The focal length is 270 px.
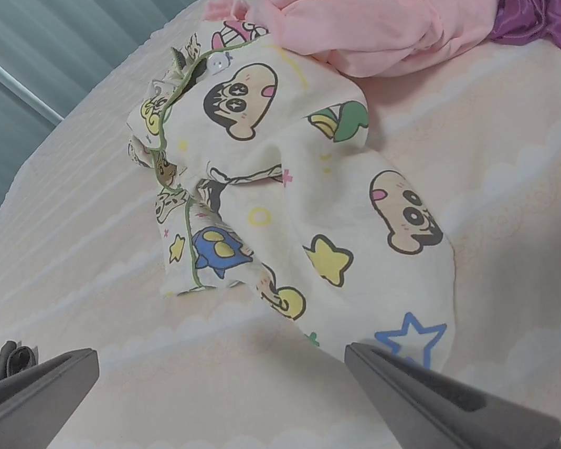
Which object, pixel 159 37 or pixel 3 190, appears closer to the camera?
pixel 159 37

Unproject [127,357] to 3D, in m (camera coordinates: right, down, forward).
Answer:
(-0.111, 0.104, 0.172)

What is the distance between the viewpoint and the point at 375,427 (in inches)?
4.10

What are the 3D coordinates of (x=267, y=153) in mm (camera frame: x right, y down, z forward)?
(-5, -33, 123)

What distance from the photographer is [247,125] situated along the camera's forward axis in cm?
14.2

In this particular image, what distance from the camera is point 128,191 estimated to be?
28.6 centimetres

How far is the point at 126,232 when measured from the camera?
0.25m

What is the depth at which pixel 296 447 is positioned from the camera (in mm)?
110

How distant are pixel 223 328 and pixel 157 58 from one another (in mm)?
684

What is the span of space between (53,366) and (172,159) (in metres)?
0.16

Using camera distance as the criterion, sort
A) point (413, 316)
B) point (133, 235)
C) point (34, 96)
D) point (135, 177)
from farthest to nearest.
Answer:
point (34, 96) → point (135, 177) → point (133, 235) → point (413, 316)

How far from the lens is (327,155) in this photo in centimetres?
12.9

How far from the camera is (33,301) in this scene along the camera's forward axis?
27.7 centimetres

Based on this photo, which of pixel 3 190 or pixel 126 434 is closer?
pixel 126 434

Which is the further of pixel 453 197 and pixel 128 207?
pixel 128 207

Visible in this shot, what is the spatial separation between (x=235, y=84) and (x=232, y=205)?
0.07 meters

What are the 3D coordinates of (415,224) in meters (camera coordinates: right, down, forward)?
(0.060, 0.000, 0.118)

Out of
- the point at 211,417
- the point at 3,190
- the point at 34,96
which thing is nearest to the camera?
the point at 211,417

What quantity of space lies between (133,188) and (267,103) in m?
0.22

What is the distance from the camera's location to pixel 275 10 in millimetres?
147

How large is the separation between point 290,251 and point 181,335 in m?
0.10

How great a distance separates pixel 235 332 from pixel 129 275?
0.408ft

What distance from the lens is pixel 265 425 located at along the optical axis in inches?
4.76
